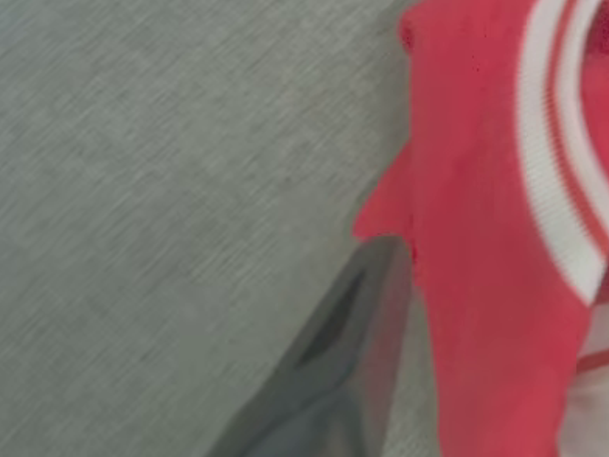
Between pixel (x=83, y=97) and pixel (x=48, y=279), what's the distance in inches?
I'd say 1.8 in.

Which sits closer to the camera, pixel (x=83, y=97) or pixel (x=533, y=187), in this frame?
Should be pixel (x=533, y=187).

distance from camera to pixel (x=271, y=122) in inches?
About 8.3 in.

